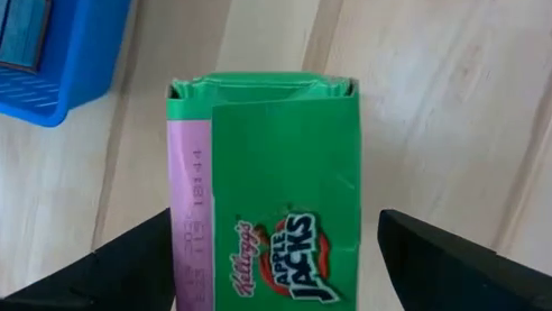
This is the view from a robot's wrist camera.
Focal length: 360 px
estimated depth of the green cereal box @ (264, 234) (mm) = 72
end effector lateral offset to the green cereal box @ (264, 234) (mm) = left by 7
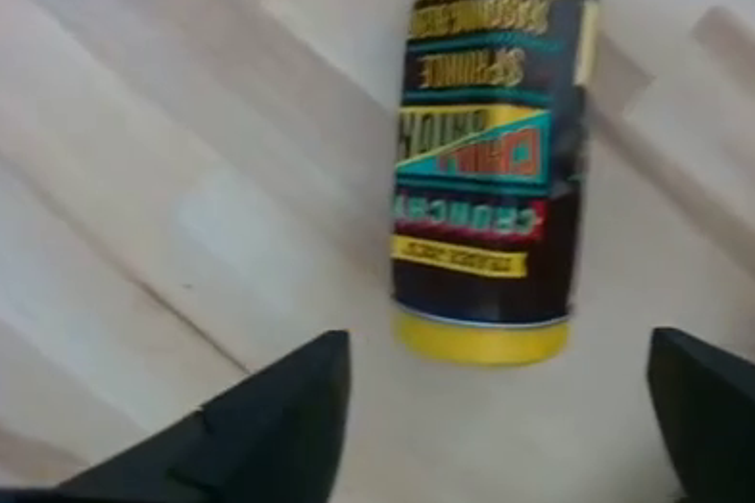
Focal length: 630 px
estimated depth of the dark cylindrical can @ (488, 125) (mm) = 149
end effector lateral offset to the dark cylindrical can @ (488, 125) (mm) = left by 3
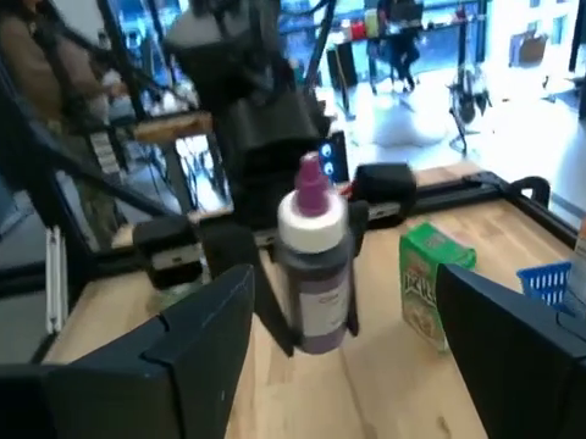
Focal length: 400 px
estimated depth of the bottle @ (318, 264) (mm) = 167
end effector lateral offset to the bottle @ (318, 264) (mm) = left by 10
